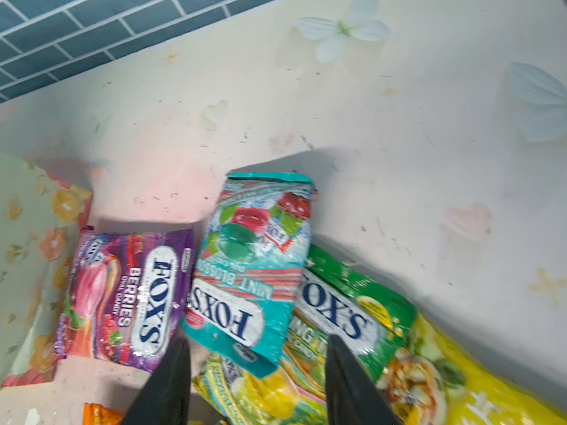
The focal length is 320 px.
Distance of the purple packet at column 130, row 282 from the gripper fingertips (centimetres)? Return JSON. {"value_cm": 27}
